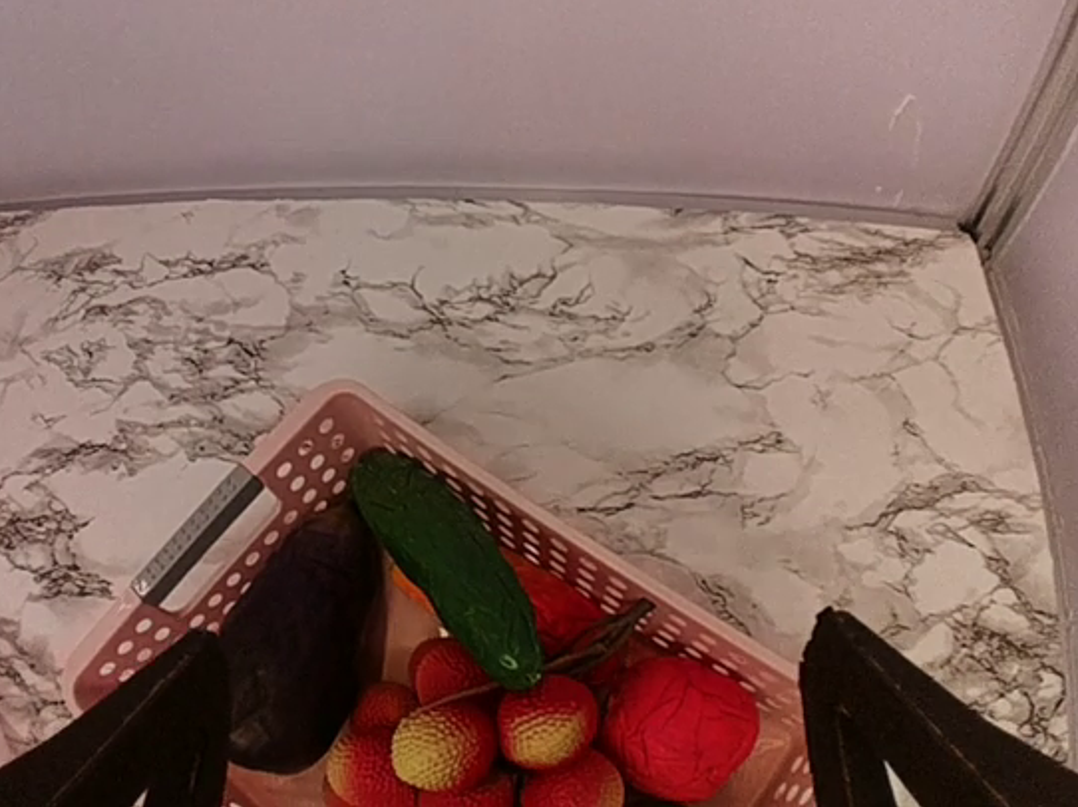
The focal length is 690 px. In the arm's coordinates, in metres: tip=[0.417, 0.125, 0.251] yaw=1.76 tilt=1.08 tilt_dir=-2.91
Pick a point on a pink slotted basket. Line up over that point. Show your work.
Pink slotted basket: at (303, 462)
Where the gripper would land: (545, 721)
Offset right in the image ≈ -0.115 m
Offset up in the image ≈ 0.122 m
Image right, in the arm's axes = (cos(yaw), sin(yaw)) = (cos(1.76), sin(1.76)) = (-0.188, 0.982)
Image up, in the arm's axes = (-sin(yaw), cos(yaw)) = (-0.982, -0.188)
Move = offset right × image right + offset up × image up = -0.115 × (-0.188, 0.982) + 0.122 × (-0.982, -0.188) = (-0.098, -0.136) m
Target = tip + move = (0.417, 0.125) + (-0.098, -0.136) = (0.319, -0.011) m
Distance to move = √((-0.098)² + (-0.136)²) = 0.168 m
Lined up to begin with (within 0.02 m)? 0.168 ≥ 0.02, so no
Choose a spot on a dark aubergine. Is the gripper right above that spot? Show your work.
Dark aubergine: at (293, 631)
Where the gripper would land: (545, 721)
Offset right in the image ≈ -0.109 m
Offset up in the image ≈ 0.038 m
Image right, in the arm's axes = (cos(yaw), sin(yaw)) = (cos(1.76), sin(1.76)) = (-0.188, 0.982)
Image up, in the arm's axes = (-sin(yaw), cos(yaw)) = (-0.982, -0.188)
Move = offset right × image right + offset up × image up = -0.109 × (-0.188, 0.982) + 0.038 × (-0.982, -0.188) = (-0.017, -0.114) m
Target = tip + move = (0.417, 0.125) + (-0.017, -0.114) = (0.400, 0.011) m
Distance to move = √((-0.017)² + (-0.114)²) = 0.115 m
Lined up (within 0.02 m)? 0.115 ≥ 0.02, so no
